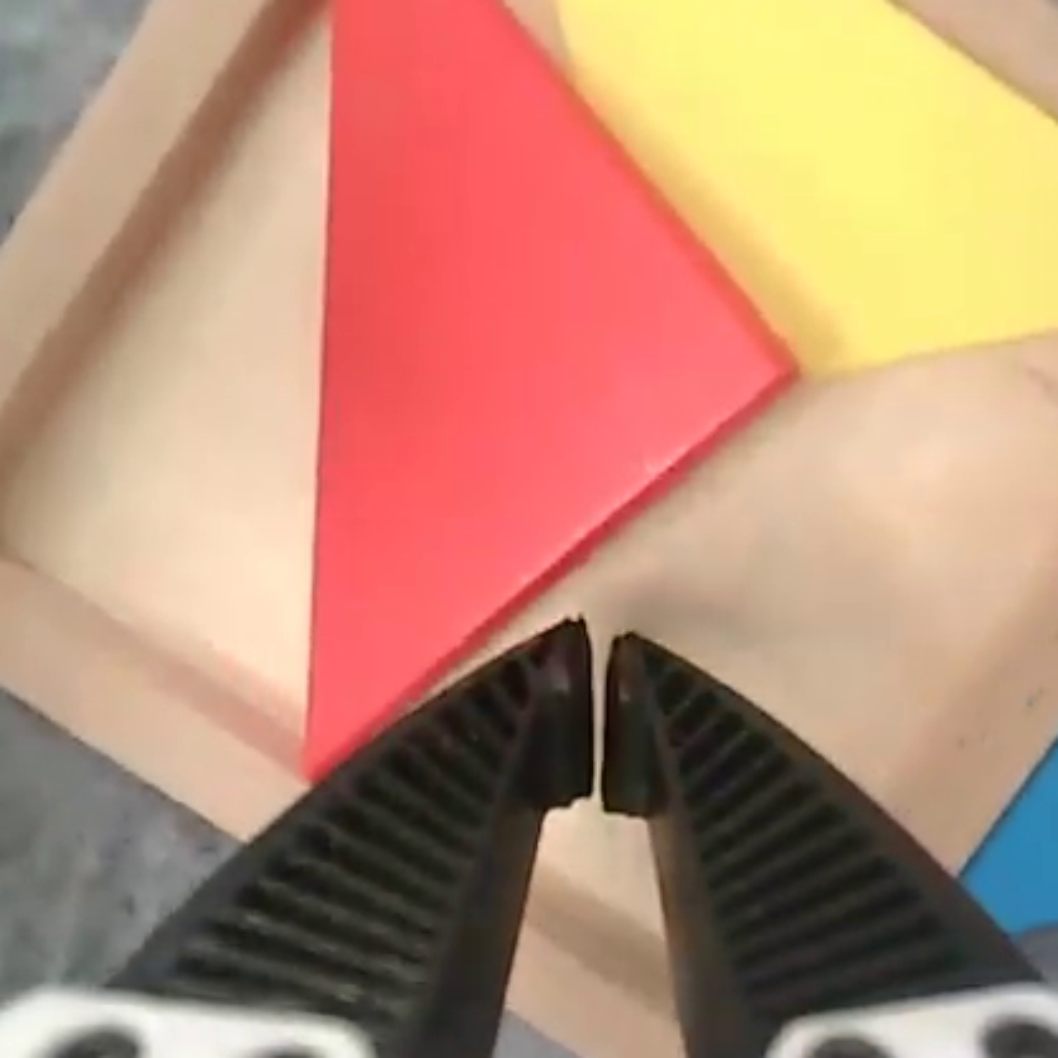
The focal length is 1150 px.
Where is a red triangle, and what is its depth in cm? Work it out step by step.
Position in the image: (485, 353)
Opposite edges: (326, 322), (772, 339)
Apparent size = sqrt((772 - 326)^2 + (339 - 322)^2) = 446 px
Physical size ≈ 4.8 cm
Depth = focal length * physical size / apparent size = 1150 * 4.8 / 446 = 12.4 cm
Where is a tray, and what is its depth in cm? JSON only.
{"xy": [84, 224], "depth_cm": 12.4}
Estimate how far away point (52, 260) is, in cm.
12.4
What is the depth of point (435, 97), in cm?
12.0
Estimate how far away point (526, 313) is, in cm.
12.2
